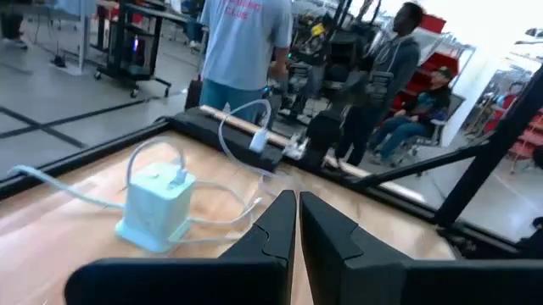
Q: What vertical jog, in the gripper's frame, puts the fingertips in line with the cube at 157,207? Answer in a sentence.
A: The gripper's vertical error to the cube at 157,207, expressed in its own frame, is 12.3 centimeters down.
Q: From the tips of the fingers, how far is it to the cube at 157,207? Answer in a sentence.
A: Measured at the fingertips, my distance to the cube at 157,207 is 28.1 centimeters.
